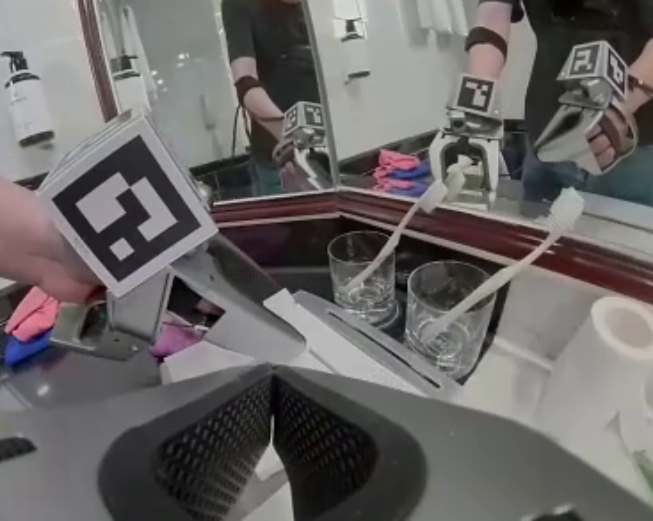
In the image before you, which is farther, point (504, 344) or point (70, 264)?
point (504, 344)

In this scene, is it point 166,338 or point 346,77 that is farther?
point 346,77

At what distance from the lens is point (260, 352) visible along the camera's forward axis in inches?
6.73

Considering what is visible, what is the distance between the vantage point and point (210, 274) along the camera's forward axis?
0.150m

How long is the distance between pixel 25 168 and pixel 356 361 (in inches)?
22.98

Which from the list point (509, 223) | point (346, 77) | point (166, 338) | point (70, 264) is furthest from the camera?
point (346, 77)

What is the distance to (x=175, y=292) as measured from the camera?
13.5 cm

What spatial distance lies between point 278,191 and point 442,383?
325mm

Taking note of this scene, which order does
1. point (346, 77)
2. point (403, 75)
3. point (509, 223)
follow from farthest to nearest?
point (403, 75) > point (346, 77) > point (509, 223)

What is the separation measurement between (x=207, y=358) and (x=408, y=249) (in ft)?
0.788

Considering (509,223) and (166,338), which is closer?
(509,223)

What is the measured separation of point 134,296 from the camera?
11.5 cm

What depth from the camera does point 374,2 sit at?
2.152 ft

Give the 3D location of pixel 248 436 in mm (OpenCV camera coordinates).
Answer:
(-27, 69, 92)

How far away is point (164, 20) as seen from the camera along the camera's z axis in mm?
428

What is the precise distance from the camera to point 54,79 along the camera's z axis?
0.244 metres

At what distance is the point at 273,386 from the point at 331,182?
314 mm

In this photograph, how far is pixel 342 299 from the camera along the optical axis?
33.8 centimetres

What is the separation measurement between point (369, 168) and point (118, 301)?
84.0cm

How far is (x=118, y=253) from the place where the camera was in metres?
0.099

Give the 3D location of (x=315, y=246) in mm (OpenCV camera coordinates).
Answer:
(-16, -22, 424)

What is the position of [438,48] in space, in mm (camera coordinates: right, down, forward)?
(534, -897, 954)

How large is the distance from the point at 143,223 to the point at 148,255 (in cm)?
1.6
